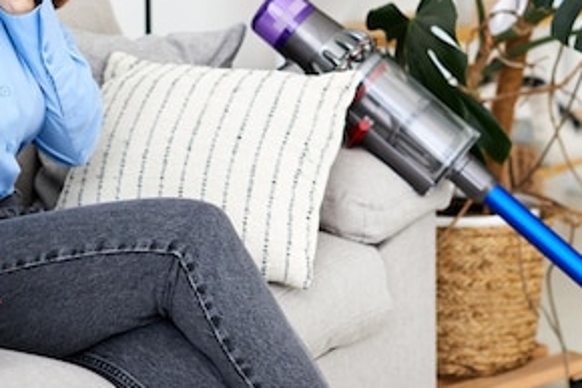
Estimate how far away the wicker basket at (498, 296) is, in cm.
290.2
